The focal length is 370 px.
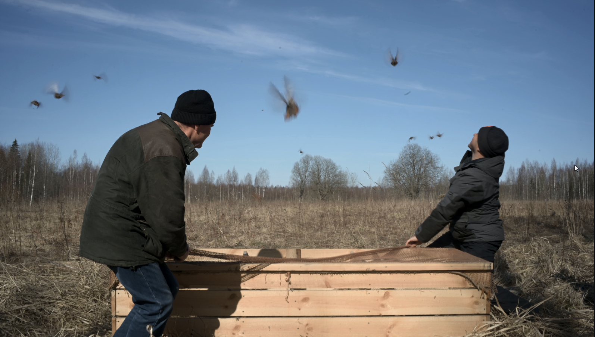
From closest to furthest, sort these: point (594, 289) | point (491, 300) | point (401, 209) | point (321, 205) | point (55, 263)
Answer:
point (594, 289) < point (491, 300) < point (55, 263) < point (401, 209) < point (321, 205)

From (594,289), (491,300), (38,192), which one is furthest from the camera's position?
(38,192)

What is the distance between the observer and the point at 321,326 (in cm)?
246

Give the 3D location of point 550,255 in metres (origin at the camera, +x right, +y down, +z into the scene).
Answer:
(3.68, 1.26, 5.37)

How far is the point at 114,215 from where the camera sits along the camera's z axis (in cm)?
186

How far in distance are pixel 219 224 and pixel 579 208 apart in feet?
29.3

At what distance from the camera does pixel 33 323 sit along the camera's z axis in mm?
3092

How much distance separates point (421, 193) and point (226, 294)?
42.0 ft

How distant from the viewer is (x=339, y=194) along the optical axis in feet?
52.5

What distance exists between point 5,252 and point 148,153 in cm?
522

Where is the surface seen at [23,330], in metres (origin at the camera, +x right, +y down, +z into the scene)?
(-2.21, 1.31, 2.97)

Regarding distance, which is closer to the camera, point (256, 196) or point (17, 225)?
point (17, 225)

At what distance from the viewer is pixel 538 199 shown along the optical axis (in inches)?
871

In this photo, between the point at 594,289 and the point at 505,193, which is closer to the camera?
the point at 594,289

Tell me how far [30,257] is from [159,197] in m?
5.17

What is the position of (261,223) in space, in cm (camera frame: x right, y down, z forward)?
(-92, 141, 947)

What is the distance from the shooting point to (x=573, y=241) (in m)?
6.56

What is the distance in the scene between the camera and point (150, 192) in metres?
1.82

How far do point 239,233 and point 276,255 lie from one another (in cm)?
475

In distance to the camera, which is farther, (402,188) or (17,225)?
(402,188)

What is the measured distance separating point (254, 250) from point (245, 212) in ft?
24.9

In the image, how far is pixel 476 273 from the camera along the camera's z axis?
2.54 meters

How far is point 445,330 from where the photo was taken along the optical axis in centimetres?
250
